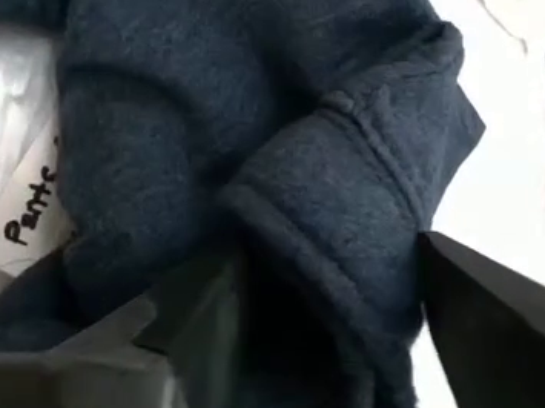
[request] gripper pushed 3.2 cm where it points... still short of the small paper tag at (26, 203)?
[reply] no
[request] How far to the side of the end effector does the small paper tag at (26, 203) lie (centimetres)?
[reply] The side-to-side move that centers the gripper on the small paper tag at (26, 203) is 7.8 cm to the left.
[request] How far up or down in the gripper frame must the TCP shift to be aligned with the small paper tag at (26, 203) (centimetres)?
[reply] Aligning the fingers with the small paper tag at (26, 203), as seen in the wrist camera, takes a vertical move of 0.4 cm up.
